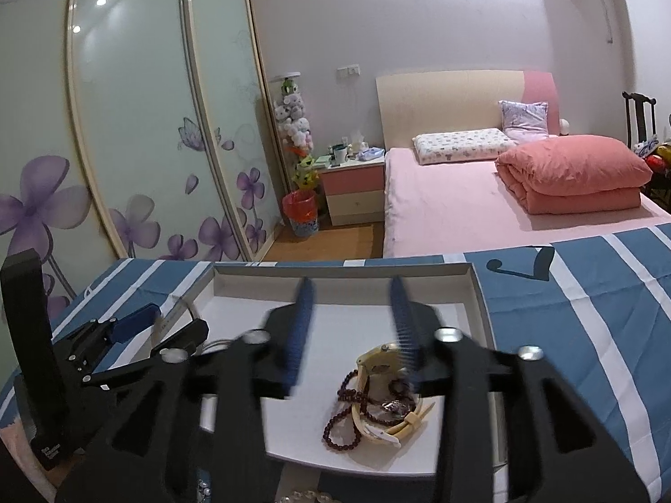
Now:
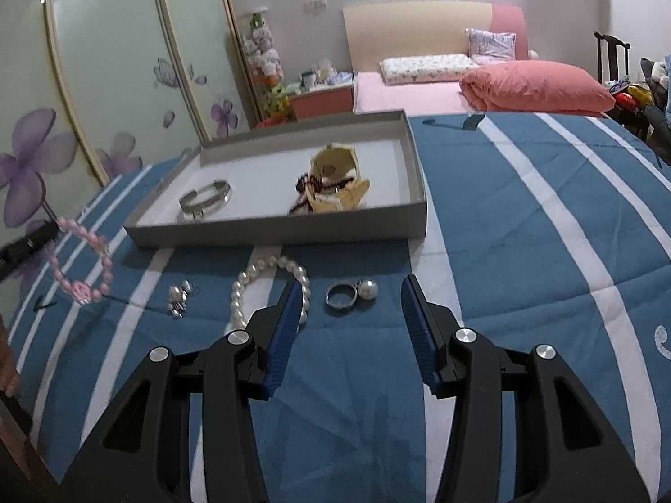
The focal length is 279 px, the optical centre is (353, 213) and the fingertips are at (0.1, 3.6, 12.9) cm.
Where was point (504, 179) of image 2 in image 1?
[584, 364]
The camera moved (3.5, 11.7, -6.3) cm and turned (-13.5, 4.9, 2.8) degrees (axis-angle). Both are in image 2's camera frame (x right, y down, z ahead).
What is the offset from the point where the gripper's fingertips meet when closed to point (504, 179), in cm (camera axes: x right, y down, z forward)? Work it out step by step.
Match in image 1: (584, 364)
Lens distortion: too large to triangulate
Estimated depth ≈ 25.1 cm
Right of the camera ≈ 15.3 cm
Down from the camera ≈ -3.5 cm
From the fingertips = (right, down, depth) − fingertips = (15.3, -3.5, 25.1) − (0.1, 3.6, 12.9) = (15.2, -7.1, 12.2) cm
Between the fingers? no
